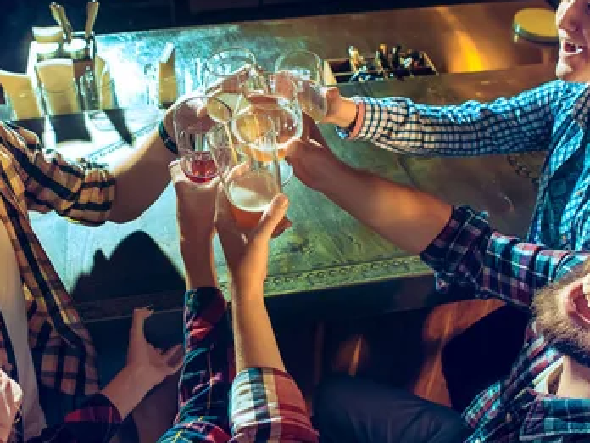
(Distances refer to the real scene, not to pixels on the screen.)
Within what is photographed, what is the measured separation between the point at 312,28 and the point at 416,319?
5.63 feet

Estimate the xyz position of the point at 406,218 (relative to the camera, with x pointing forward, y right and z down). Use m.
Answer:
(1.87, 0.33, -0.01)

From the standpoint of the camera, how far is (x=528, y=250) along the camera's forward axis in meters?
1.83

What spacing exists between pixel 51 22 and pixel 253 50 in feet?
11.0

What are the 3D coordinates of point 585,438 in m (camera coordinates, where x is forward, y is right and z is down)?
(1.45, 0.65, 0.49)

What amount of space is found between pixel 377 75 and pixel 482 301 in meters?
1.24

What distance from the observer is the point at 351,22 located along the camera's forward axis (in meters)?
3.44

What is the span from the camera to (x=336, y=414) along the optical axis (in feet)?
7.45

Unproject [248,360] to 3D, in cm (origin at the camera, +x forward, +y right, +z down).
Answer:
(142, -11, 31)

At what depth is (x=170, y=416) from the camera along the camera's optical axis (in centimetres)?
234

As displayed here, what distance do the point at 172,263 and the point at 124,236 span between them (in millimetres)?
204

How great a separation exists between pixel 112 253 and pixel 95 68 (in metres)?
0.93

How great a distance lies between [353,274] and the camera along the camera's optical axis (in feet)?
6.91

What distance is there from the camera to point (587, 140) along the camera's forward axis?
6.96 ft

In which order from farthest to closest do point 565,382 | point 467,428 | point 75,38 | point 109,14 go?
1. point 109,14
2. point 75,38
3. point 467,428
4. point 565,382

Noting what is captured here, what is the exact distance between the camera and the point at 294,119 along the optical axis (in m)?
1.91

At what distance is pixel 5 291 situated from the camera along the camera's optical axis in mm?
1738

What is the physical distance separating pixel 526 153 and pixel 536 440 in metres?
1.35

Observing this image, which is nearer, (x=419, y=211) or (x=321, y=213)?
(x=419, y=211)

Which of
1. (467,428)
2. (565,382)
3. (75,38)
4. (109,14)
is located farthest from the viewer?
(109,14)

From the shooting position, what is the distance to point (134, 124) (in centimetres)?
251

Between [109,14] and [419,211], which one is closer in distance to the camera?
[419,211]

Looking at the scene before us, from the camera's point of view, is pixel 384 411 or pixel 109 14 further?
pixel 109 14
